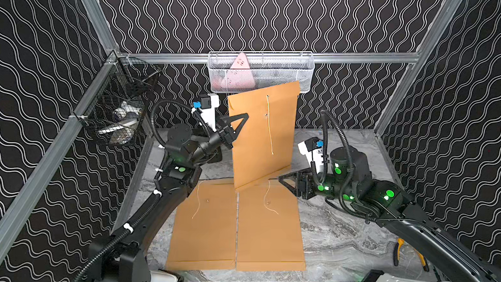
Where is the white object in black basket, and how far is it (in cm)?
(126, 116), 87.1 cm
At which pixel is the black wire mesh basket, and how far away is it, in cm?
(114, 113), 85.0 cm
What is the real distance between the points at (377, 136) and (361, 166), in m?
0.926
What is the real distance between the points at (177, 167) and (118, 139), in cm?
32.6
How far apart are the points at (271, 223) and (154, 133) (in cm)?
58.3
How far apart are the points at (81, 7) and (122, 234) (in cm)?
78.3
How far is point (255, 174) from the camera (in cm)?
80.7
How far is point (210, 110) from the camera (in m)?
0.593
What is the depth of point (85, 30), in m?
0.803
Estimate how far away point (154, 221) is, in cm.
47.8
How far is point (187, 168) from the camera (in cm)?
59.5
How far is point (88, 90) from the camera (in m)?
0.795
